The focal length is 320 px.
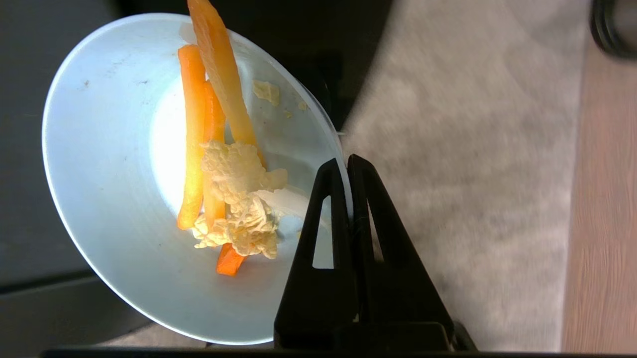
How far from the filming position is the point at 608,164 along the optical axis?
69.9 cm

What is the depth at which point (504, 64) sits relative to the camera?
25.21 inches

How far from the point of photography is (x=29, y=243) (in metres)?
0.291

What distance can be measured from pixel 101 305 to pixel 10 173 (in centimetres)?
14.5

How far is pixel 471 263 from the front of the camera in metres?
0.790

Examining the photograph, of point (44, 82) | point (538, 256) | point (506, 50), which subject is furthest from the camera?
point (538, 256)

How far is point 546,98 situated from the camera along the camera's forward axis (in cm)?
65.8

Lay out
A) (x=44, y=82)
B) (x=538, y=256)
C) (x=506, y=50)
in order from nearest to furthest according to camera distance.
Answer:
(x=44, y=82) < (x=506, y=50) < (x=538, y=256)

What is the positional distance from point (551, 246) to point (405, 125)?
1.569 feet

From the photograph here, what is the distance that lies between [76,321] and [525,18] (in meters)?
0.838

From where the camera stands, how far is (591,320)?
2.749 ft

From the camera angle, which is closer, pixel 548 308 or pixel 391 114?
pixel 391 114

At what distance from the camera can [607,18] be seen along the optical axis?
606mm

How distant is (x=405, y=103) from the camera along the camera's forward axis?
0.669m

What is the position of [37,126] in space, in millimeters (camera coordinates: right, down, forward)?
(-231, -43, 258)

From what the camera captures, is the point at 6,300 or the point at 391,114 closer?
the point at 6,300

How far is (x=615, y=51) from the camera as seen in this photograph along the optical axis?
624mm

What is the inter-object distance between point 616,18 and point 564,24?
0.092 metres

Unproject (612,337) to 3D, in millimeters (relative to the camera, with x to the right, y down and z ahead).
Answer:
(781, 426, 854)

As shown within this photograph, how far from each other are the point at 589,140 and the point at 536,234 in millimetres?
237

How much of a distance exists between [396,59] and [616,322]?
900 millimetres

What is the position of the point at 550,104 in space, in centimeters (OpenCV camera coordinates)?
(47.7, -15.6, 66.2)

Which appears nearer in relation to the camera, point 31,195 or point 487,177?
point 31,195
